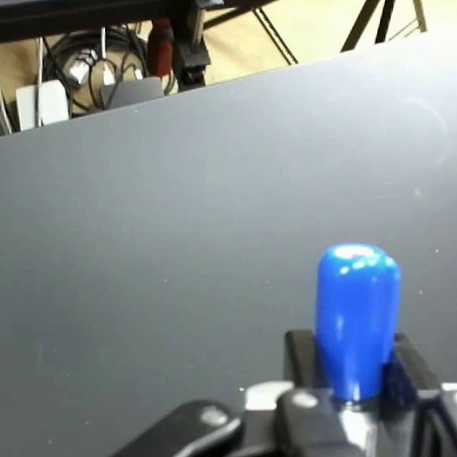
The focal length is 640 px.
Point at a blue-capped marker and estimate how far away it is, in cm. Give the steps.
Location: (359, 270)
Opposite edges: (351, 400), (360, 245)
Apparent span = sqrt((360 - 351)**2 + (400 - 245)**2) = 155 px
True span ~ 3.8 cm
Depth = focal length * true span / apparent span = 640 * 3.8 / 155 = 15.7 cm
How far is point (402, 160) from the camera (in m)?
0.466
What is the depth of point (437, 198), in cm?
46.4
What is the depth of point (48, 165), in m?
0.422
